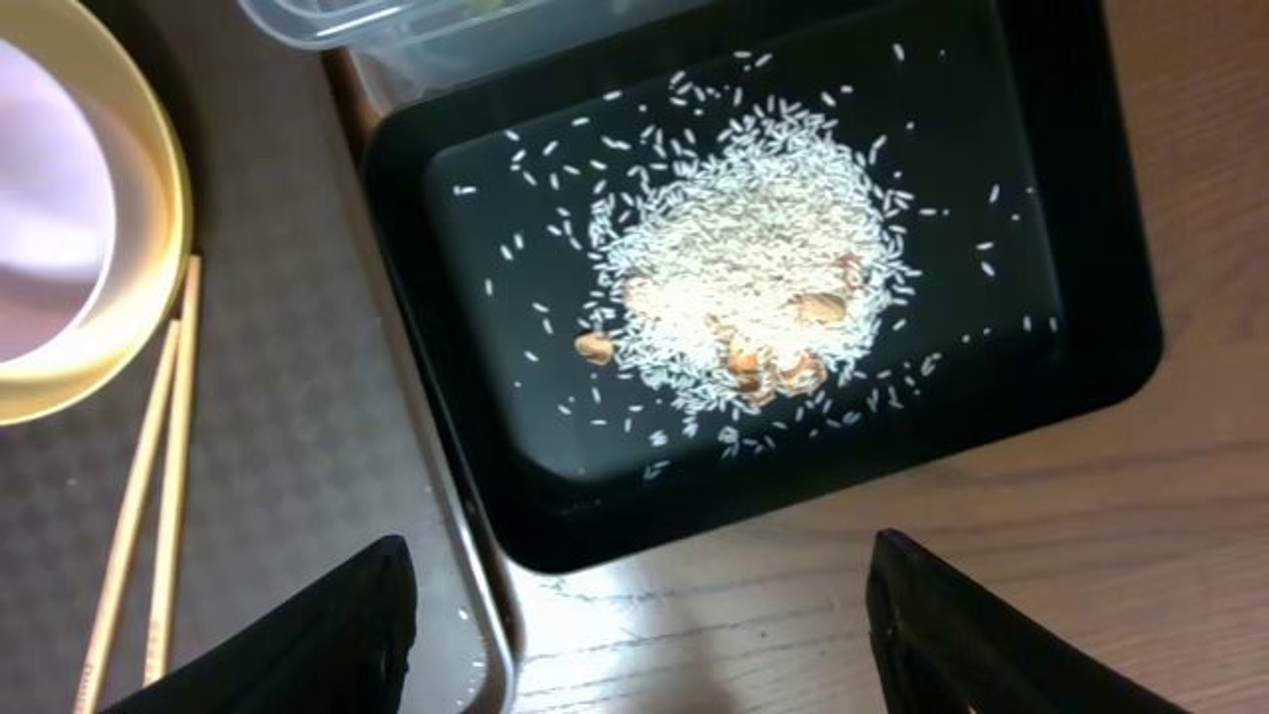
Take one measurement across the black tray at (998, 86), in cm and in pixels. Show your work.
True size ≈ 27.9 cm
Edges: (417, 358), (1123, 137)
Size in the image = √((1123 - 417)² + (358 - 137)²) = 740 px
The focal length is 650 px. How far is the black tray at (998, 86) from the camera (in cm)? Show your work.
Distance = focal length · true size / size in the image = 650 · 27.9 / 740 = 24.5 cm
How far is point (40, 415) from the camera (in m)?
0.28
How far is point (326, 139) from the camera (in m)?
0.27
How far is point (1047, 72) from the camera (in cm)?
25.3
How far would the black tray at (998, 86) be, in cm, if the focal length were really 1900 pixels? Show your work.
Distance = focal length · true size / size in the image = 1900 · 27.9 / 740 = 71.6 cm
